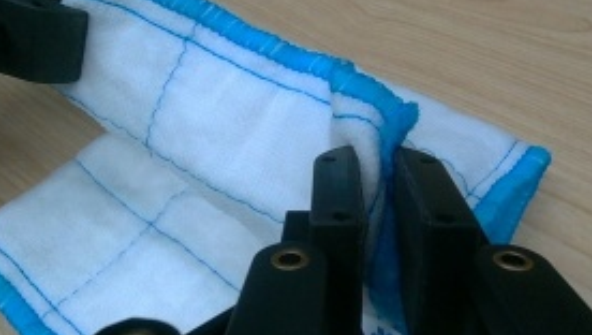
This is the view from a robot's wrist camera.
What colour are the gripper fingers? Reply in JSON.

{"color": "black"}

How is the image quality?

Slightly soft and low resolution

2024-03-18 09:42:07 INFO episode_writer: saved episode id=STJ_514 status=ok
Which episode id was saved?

The saved episode id was STJ_514.

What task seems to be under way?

Folding or handling a cloth

Depth comparison between the spot at pixel 35,142 and the spot at pixel 548,151: which is farther?

The spot at pixel 35,142

What's the camera depth reading for the spot at pixel 324,166? (in cm)

9.1 cm

